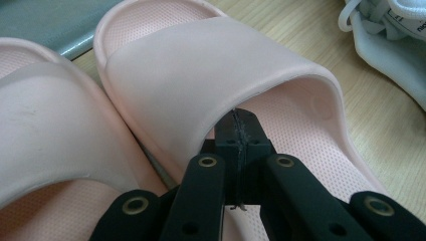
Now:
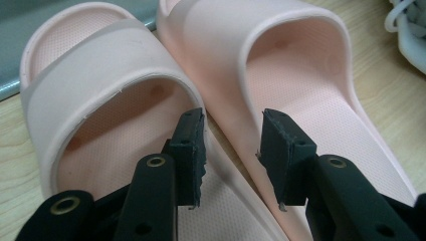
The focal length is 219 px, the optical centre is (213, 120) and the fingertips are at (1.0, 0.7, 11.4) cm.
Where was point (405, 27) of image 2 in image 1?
[359, 26]
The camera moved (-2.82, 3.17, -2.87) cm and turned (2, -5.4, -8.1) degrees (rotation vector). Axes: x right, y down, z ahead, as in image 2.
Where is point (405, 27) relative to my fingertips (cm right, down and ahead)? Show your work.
Match in image 1: (359, 26)
Lens distortion: small
Corrected for the turn = (359, 26) rotated by (-2, 5.4, 8.1) degrees = (401, 52)
Disparity in y = 52 - 27 = 25 px
Pixels from centre = 52 - 120 = -68 px
Depth = (focal length * move down - pixels from centre * move ahead) / disparity = (219 * 3.17 - (-68) * (-2.87)) / 25 = (694.23 - 195.16) / 25 = 499.07 / 25 = 20.0 cm
Right of the camera ~ 17.7 cm
Down from the camera ~ -8.6 cm
From the fingertips = (right, down, depth) - fingertips = (17.7, -8.6, 20.0) - (1.0, 0.7, 11.4) = (16.7, -9.3, 8.6) cm
Is that point where the fingertips would close? no
